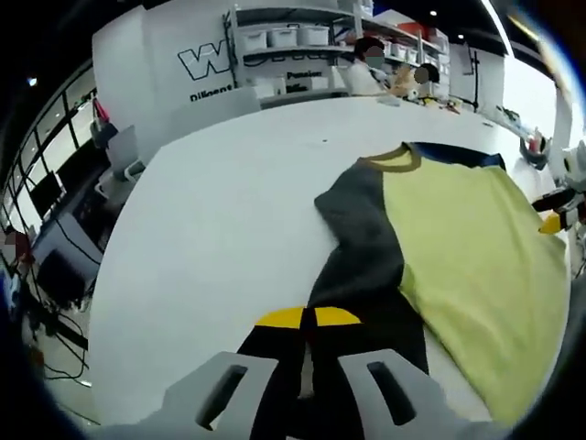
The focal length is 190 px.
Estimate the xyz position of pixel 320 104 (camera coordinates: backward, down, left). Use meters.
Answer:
(-0.778, -0.532, -0.105)

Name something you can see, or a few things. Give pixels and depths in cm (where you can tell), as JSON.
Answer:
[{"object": "shirt", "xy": [476, 247]}, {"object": "grey sleeve", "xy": [363, 267], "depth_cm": 13.9}]

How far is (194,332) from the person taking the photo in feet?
0.420

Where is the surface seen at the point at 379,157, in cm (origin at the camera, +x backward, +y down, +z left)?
(-30.2, -10.8, -14.2)

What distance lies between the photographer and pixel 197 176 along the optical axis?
0.346 metres

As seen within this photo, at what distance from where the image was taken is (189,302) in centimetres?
15.1

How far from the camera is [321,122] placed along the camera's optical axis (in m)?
0.513

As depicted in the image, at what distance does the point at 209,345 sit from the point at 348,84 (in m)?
1.530

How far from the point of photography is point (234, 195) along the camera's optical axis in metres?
0.272

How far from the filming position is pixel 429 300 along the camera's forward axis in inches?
4.56

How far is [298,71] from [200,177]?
2657 mm

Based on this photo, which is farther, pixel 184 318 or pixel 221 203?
pixel 221 203

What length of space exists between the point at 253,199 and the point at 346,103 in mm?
775

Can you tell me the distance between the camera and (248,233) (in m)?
0.211

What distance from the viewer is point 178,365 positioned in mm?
103

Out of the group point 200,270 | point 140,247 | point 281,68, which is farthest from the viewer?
point 281,68

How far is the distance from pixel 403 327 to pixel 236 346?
122 mm

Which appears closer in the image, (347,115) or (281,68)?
(347,115)
